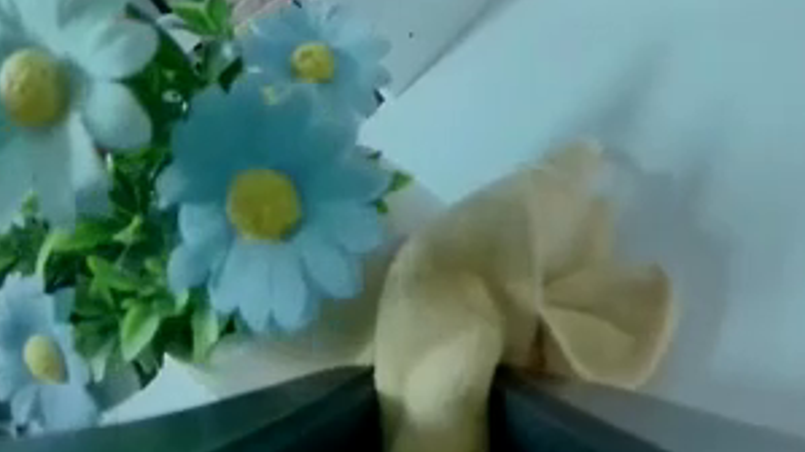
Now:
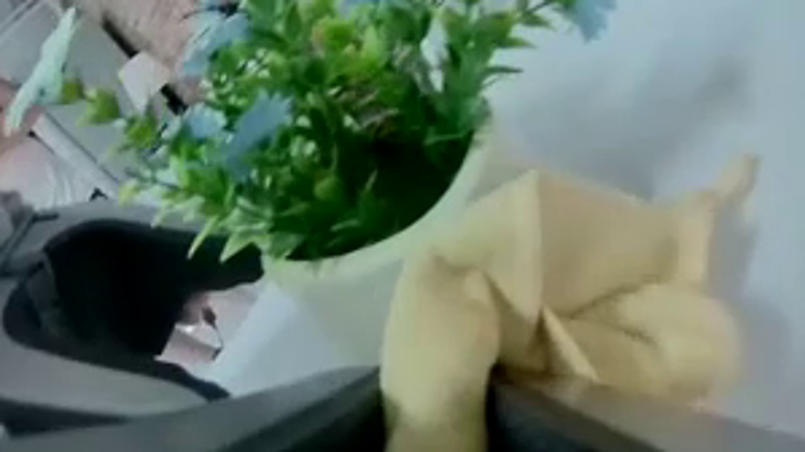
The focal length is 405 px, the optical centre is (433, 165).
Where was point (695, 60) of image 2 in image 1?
[622, 171]
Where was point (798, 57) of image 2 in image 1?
[750, 204]
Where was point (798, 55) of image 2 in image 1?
[752, 199]
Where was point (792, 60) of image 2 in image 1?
[741, 207]
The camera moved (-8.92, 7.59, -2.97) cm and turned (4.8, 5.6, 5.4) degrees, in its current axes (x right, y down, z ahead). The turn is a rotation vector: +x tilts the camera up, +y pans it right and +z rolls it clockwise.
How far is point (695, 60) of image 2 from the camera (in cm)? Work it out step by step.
In image 1: (622, 171)
Lens distortion: too large to triangulate
Estimated depth: about 22.2 cm
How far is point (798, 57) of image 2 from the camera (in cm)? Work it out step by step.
In image 1: (750, 204)
Lens distortion: too large to triangulate
Estimated depth: about 17.7 cm
